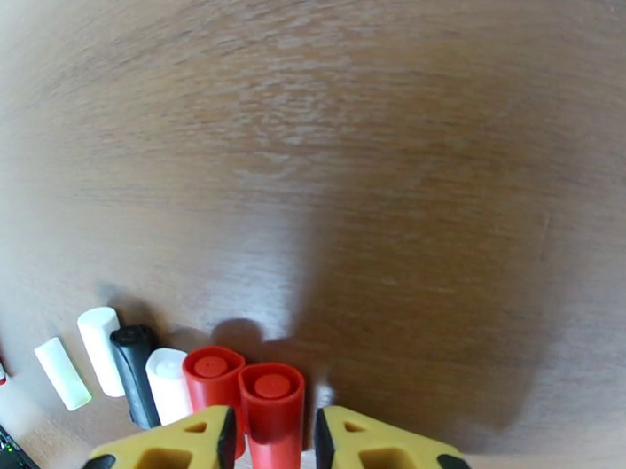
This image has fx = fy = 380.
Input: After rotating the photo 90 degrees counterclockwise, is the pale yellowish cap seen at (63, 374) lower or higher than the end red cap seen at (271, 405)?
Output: Lower
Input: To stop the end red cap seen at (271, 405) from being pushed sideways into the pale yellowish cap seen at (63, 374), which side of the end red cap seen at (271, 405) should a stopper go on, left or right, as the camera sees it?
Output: Left
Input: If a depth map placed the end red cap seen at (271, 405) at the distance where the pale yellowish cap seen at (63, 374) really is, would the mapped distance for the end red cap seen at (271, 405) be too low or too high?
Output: Too high
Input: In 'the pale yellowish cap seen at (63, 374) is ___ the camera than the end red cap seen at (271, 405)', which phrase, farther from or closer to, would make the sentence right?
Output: Farther from
